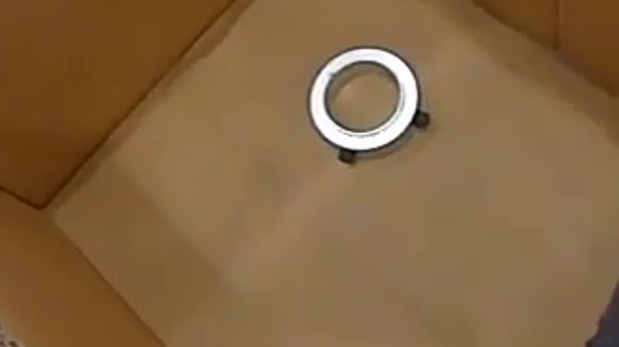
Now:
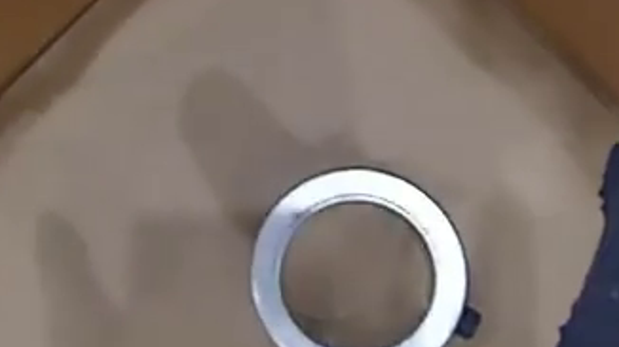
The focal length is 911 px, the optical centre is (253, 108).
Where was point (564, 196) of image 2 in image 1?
[473, 60]
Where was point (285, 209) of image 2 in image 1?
[327, 70]
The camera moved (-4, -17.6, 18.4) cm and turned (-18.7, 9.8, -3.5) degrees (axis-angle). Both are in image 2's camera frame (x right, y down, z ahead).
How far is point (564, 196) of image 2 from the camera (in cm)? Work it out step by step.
Same point in image 1: (473, 60)
Lens distortion: small
With the camera's turn undone = (473, 60) rotated by (18.7, -9.8, 3.5) degrees = (334, -240)
Shift in y = -240 - 196 = -436 px
Pixels from centre = -240 - 108 = -348 px
Depth = (focal length * move down - pixels from centre * move ahead) / shift = (911 * (-17.6) - (-348) * 18.4) / (-436) = (-16033.6 - (-6403.2)) / (-436) = -9630.4 / (-436) = 22.1 cm
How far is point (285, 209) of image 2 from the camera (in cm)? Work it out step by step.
Same point in image 1: (327, 70)
Lens distortion: small
With the camera's turn undone = (327, 70) rotated by (18.7, -9.8, 3.5) degrees = (181, -244)
Shift in y = -244 - 209 = -453 px
Pixels from centre = -244 - 108 = -352 px
Depth = (focal length * move down - pixels from centre * move ahead) / shift = (911 * (-17.6) - (-352) * 18.4) / (-453) = (-16033.6 - (-6476.8)) / (-453) = -9556.8 / (-453) = 21.1 cm
